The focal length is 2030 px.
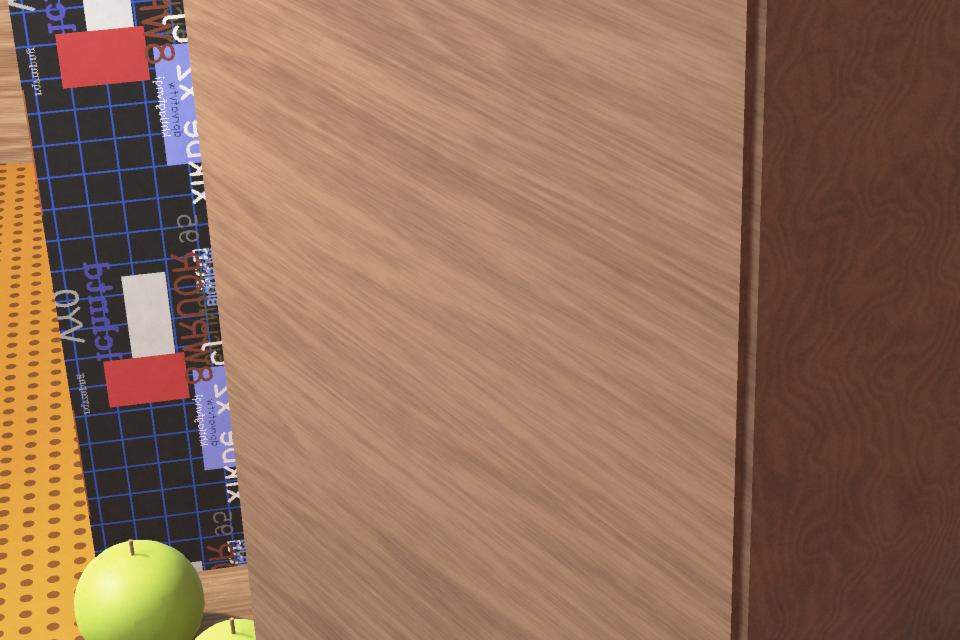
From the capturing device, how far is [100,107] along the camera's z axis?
1423mm

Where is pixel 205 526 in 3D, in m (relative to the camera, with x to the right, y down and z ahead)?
(-0.216, 0.162, 1.601)

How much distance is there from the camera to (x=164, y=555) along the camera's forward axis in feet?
3.997

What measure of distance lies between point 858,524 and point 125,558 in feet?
1.956

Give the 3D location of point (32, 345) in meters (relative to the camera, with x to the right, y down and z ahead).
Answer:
(-0.674, 0.038, 3.064)

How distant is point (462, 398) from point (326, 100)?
137mm

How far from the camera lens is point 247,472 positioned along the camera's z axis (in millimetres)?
1045

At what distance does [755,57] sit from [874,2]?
46 mm

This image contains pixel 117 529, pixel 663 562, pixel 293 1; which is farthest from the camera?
pixel 117 529

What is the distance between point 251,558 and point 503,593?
10.23 inches

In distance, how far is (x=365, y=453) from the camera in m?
0.922

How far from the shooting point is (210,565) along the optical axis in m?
1.619

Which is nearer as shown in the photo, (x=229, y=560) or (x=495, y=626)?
(x=495, y=626)

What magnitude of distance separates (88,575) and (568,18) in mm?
642

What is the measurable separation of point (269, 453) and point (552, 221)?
32.6 centimetres

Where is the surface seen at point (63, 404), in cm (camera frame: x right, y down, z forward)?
(-59.5, 12.1, 290.7)

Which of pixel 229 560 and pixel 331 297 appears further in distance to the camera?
pixel 229 560

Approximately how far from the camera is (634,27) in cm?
65.7

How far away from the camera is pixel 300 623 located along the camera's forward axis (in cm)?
104.8

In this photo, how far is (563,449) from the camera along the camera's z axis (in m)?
0.776

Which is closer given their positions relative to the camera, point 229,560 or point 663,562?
point 663,562

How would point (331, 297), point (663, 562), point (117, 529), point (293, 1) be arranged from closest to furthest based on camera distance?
1. point (663, 562)
2. point (293, 1)
3. point (331, 297)
4. point (117, 529)

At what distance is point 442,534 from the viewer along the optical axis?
883 millimetres
